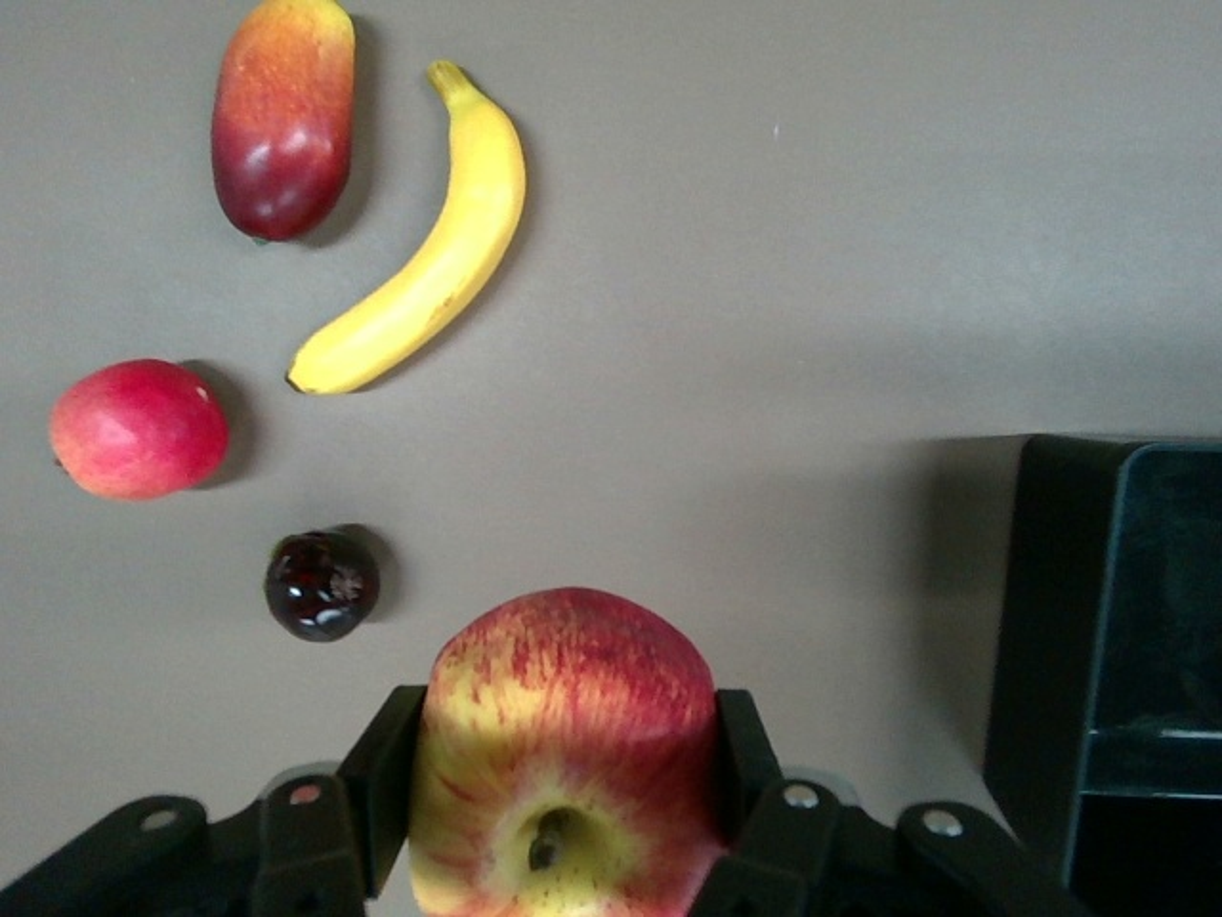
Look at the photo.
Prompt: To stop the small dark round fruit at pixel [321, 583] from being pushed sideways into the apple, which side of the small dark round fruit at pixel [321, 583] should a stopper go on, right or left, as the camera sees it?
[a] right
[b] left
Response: a

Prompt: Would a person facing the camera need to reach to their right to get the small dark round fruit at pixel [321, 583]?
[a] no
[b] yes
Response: b

